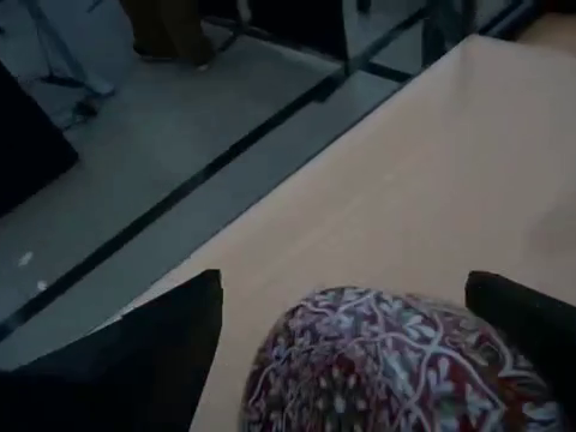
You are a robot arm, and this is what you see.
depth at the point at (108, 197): 1.47 metres
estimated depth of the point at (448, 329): 0.07 metres
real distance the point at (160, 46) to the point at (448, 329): 2.29 metres
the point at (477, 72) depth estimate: 0.19 metres
